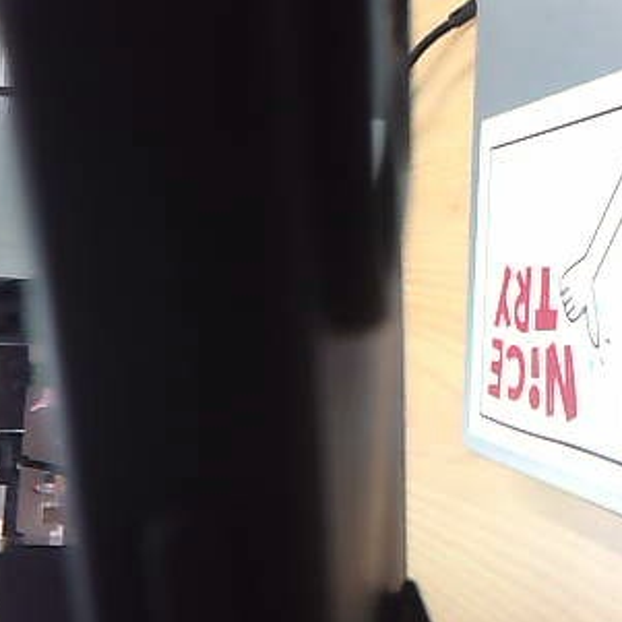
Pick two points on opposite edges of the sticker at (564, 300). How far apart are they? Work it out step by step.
Physical size ≈ 9.4 cm
Endpoints: (558, 484), (571, 89)
Size in the image = √((571 − 558)² + (484 − 89)²) = 395 px
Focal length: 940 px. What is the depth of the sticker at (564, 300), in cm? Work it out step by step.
Depth = focal length × physical size / size in the image = 940 × 9.4 / 395 = 22.4 cm
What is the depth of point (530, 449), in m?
0.236
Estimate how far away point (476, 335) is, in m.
0.270
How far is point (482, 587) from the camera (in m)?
0.306
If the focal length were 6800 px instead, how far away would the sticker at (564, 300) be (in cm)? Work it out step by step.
Depth = focal length × physical size / size in the image = 6800 × 9.4 / 395 = 161.8 cm
